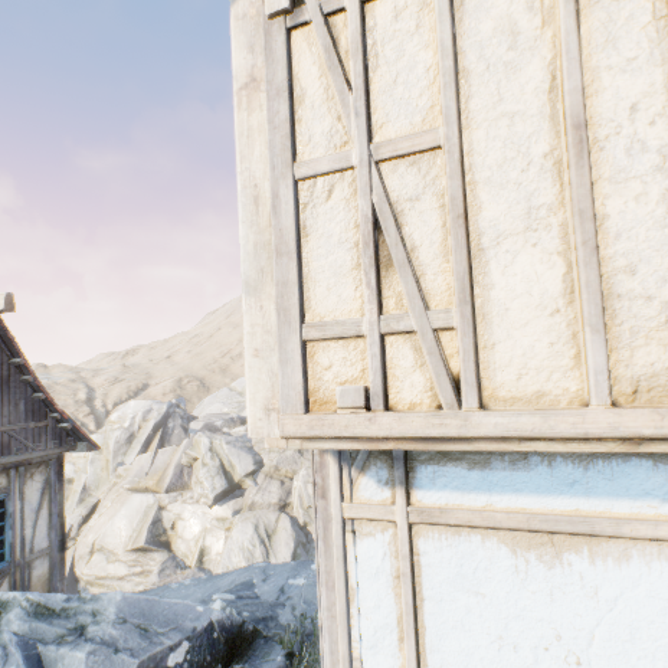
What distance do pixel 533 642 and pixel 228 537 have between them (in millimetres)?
29575

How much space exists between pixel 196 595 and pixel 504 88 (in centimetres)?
964

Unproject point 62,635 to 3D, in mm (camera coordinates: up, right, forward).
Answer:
(-3798, -3416, 5450)

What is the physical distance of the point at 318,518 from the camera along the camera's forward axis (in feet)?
9.98

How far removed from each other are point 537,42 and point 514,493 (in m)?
2.31

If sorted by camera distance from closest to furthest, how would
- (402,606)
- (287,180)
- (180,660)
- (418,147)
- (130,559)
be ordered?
1. (418,147)
2. (287,180)
3. (402,606)
4. (180,660)
5. (130,559)

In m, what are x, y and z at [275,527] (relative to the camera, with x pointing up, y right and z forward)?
(-12.34, -3.76, 28.56)

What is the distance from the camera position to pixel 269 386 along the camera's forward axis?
104 inches

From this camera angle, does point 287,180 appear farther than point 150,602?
No

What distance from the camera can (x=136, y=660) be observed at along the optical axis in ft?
17.2

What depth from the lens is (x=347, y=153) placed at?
2.51 meters

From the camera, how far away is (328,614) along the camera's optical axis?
9.74 ft

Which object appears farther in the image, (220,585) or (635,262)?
(220,585)

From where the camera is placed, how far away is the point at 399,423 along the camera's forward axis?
2.28 m

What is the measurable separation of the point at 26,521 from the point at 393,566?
9.01 m

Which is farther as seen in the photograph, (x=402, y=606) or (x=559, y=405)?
(x=402, y=606)

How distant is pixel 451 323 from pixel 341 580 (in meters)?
1.85

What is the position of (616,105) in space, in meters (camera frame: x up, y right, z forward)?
(0.99, 1.23, 2.14)

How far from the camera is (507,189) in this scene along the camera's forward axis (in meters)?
2.26

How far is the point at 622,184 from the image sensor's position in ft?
6.89

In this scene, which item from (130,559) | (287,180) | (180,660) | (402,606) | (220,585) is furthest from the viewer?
(130,559)

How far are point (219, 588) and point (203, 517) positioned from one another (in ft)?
76.2

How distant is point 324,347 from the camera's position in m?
2.50
